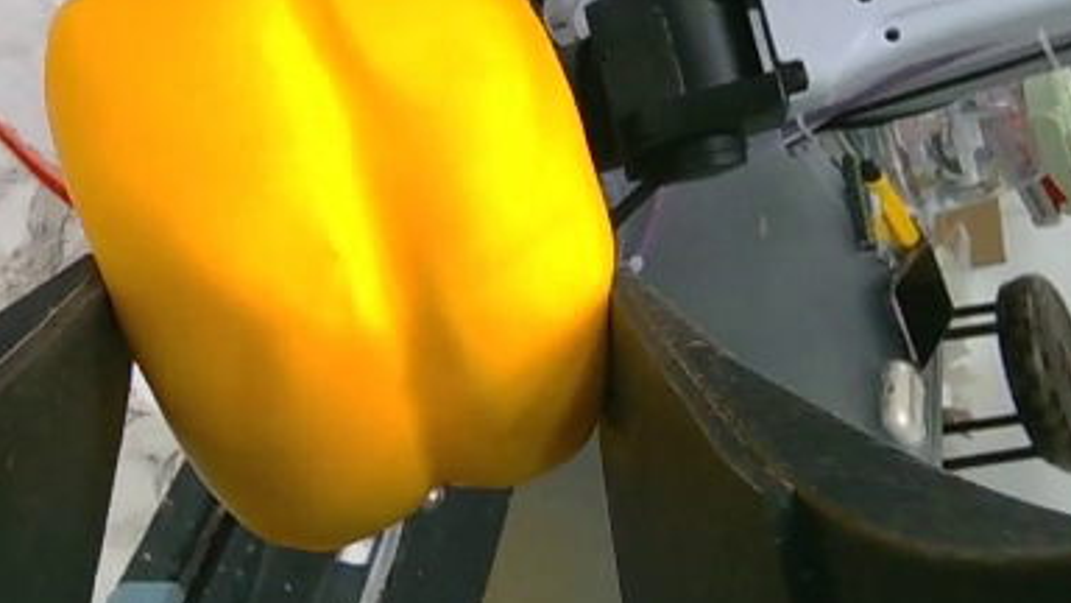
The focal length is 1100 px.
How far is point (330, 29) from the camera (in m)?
0.126
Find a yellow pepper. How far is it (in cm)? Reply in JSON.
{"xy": [319, 129], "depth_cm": 12.3}
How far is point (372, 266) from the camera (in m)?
0.121
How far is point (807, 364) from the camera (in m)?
0.730
